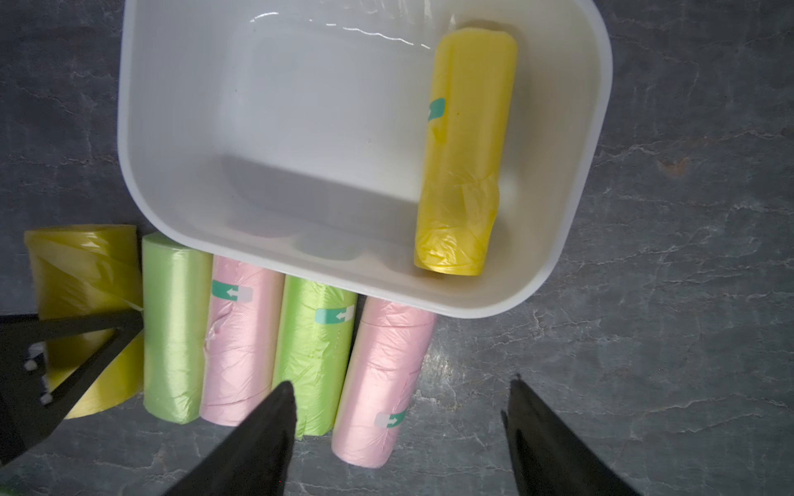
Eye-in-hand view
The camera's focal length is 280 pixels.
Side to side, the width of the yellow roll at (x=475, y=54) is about 4 cm.
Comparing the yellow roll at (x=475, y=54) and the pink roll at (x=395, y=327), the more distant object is the pink roll.
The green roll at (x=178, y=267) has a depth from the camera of 18 cm.
